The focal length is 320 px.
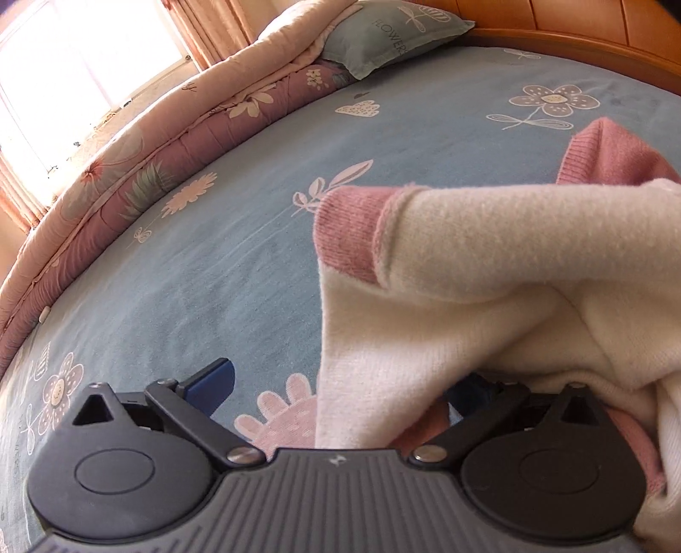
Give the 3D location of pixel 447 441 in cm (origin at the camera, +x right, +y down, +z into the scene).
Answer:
(2.6, 3.6, 6.6)

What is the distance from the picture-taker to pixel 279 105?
0.700 meters

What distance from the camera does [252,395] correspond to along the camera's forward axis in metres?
0.231

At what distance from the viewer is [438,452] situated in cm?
6.2

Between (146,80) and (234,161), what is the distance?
1.949 meters

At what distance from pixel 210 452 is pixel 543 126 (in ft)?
1.528

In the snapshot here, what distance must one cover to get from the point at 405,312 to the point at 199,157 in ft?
2.505

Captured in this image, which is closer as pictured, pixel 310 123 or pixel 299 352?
pixel 299 352

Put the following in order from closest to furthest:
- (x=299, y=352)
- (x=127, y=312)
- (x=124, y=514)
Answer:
(x=124, y=514)
(x=299, y=352)
(x=127, y=312)

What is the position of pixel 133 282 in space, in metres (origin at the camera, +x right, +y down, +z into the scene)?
(-0.333, -0.008, 0.444)

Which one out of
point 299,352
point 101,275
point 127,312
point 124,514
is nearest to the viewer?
point 124,514

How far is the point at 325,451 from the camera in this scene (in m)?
0.063

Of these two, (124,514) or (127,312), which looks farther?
(127,312)

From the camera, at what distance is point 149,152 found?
64.2 cm

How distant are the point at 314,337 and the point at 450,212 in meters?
0.182

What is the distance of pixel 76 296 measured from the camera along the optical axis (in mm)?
563

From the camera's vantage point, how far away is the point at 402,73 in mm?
634

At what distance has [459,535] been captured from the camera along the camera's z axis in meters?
0.038

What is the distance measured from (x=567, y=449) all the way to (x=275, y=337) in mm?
236

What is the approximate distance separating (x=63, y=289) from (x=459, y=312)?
98.1cm

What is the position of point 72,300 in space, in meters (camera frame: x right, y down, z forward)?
(-0.631, 0.033, 0.561)

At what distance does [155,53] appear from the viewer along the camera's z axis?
60.42 inches

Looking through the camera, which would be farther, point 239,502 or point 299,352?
point 299,352
